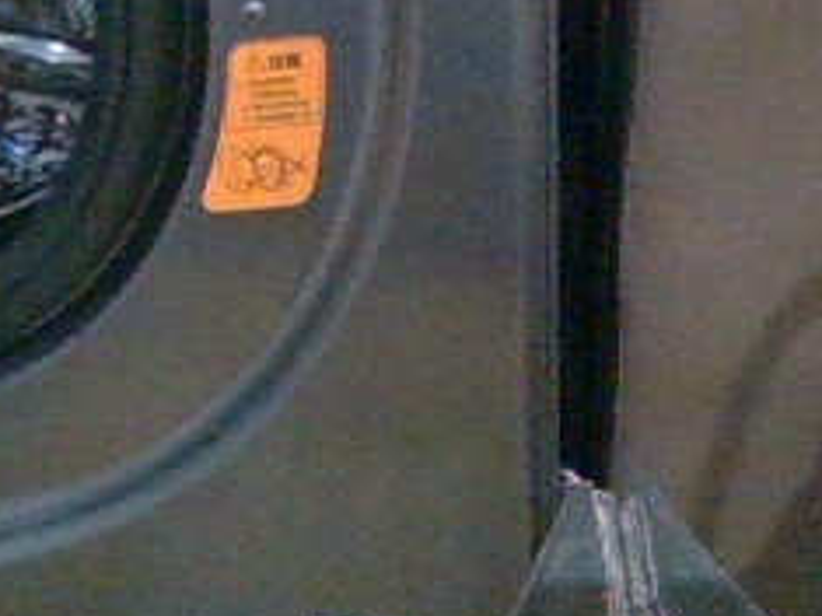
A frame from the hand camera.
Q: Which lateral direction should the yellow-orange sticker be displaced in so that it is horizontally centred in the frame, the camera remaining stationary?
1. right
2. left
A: 1
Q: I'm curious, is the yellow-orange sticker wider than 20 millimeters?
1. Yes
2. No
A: 1
